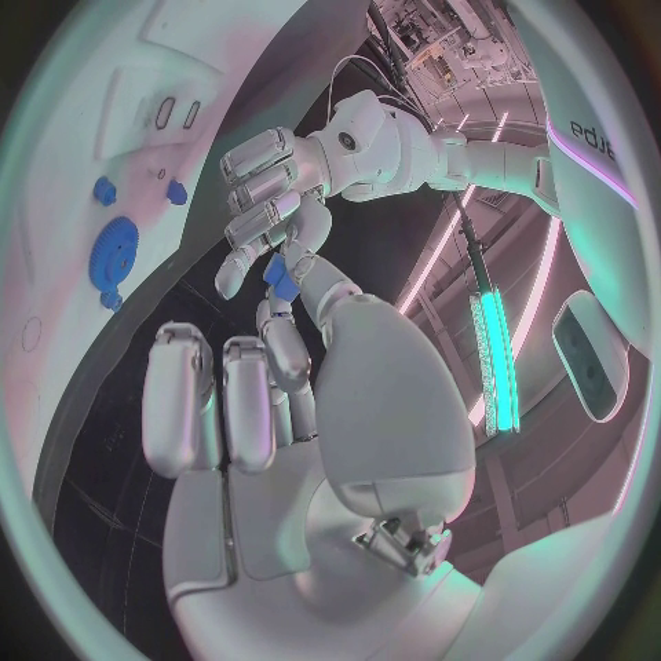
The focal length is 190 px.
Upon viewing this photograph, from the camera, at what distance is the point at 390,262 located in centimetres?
120.1

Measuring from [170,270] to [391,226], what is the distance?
4.042 feet

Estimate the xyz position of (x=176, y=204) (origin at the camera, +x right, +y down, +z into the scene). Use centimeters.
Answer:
(-17.8, -12.2, 16.2)

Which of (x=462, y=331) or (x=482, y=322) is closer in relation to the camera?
(x=482, y=322)

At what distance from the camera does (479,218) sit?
2.014 meters

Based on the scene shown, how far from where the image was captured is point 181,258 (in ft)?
0.972

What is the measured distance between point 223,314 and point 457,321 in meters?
2.893

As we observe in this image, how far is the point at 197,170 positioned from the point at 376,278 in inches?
45.55

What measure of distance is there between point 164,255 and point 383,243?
119.0 cm

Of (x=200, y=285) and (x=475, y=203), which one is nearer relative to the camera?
(x=200, y=285)

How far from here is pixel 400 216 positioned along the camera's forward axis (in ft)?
3.704

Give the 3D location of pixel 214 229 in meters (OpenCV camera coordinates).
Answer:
(-0.282, -0.207, 0.400)

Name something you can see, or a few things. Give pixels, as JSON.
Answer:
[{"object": "blue gear-like disc", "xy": [116, 248]}, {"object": "board", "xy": [83, 165]}]

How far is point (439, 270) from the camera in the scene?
2.794 m

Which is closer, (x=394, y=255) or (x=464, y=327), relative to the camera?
(x=394, y=255)

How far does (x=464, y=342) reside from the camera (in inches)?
87.86

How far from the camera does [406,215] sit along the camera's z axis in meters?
1.141

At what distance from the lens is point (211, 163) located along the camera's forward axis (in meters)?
0.207
